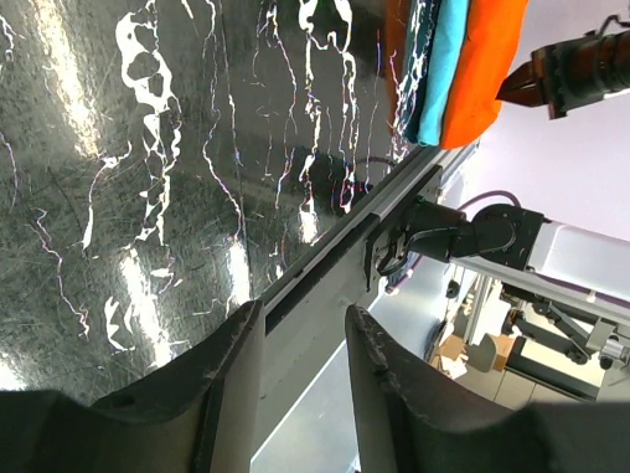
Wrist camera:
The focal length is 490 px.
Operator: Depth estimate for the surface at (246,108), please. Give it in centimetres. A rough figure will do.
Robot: 28 centimetres from the camera.
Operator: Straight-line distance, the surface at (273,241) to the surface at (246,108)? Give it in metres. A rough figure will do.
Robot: I get 0.11 metres.
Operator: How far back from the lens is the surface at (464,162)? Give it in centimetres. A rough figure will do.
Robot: 76 centimetres or so.
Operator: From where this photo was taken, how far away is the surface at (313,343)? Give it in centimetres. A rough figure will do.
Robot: The depth is 46 centimetres.
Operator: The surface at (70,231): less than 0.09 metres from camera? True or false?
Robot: false
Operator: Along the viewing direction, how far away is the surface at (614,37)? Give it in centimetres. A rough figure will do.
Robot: Its depth is about 49 centimetres.
